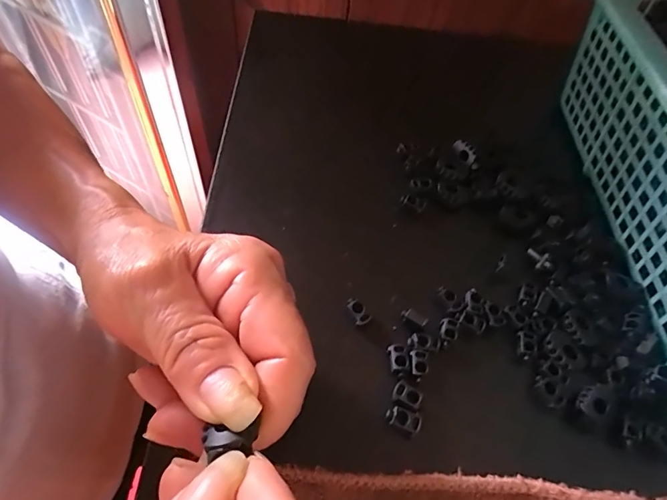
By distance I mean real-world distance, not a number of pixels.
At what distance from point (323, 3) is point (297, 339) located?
48.2 cm

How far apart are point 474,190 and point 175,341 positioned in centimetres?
20.5

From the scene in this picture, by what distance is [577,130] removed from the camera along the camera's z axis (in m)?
0.297

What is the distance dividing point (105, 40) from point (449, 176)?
50.3 centimetres

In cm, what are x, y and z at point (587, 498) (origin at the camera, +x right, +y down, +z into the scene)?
(10.3, 10.1, 17.1)

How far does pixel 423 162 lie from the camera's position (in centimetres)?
28.3

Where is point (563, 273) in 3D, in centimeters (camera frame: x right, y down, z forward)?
(13.2, 1.4, 24.2)

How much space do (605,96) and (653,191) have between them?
0.256ft

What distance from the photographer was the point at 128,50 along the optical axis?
1.720 ft

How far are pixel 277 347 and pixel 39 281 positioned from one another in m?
0.268

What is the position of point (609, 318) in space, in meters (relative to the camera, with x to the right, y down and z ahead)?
(0.147, 0.037, 0.226)

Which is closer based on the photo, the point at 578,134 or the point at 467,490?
the point at 467,490

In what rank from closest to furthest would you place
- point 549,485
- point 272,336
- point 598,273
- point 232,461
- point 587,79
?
point 232,461 → point 272,336 → point 549,485 → point 598,273 → point 587,79

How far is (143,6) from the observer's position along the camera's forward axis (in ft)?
1.475

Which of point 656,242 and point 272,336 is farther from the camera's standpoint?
point 656,242

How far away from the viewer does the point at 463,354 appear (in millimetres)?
230

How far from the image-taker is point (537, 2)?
0.362m

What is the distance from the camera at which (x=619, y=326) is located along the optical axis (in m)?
0.224

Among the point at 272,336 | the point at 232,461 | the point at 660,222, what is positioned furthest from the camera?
the point at 660,222

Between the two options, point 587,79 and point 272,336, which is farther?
point 587,79

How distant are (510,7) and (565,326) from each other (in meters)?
0.325

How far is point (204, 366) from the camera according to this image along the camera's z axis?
0.132m

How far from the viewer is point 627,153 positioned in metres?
0.239
